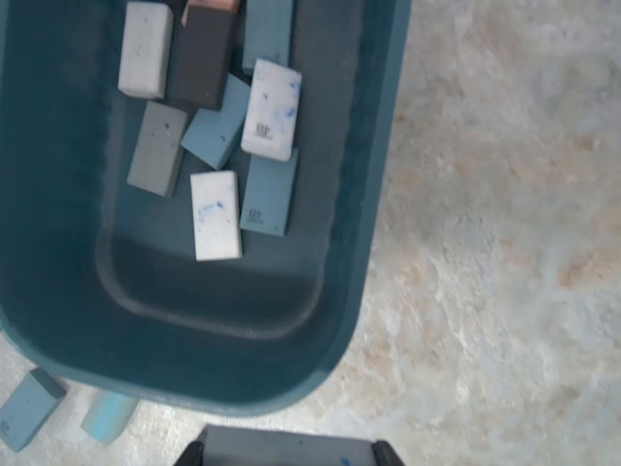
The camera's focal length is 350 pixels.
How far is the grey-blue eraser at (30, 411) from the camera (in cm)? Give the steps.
True size ~ 2.6 cm
Edge pixels: (10, 397), (44, 422)
Size in the image = sqrt((44 - 10)**2 + (422 - 397)**2) = 42 px
Distance from the camera = focal length * true size / size in the image = 350 * 2.6 / 42 = 21.7 cm
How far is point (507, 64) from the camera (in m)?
0.184
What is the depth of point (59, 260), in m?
0.182
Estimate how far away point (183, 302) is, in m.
0.206
